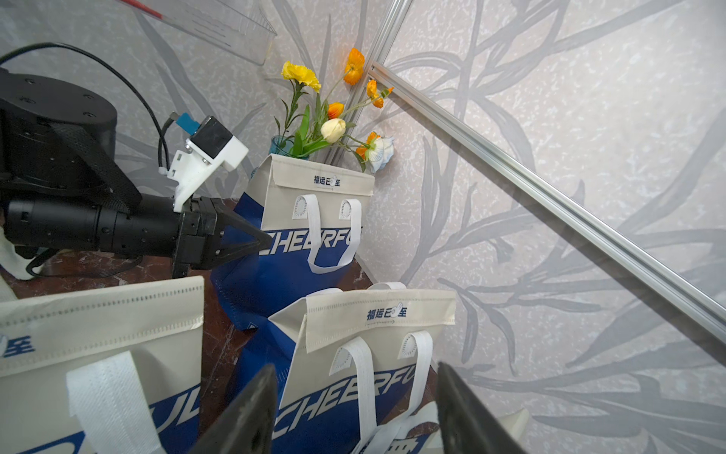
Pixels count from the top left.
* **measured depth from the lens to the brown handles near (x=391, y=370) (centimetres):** Brown handles not found
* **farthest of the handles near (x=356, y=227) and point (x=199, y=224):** handles near (x=356, y=227)
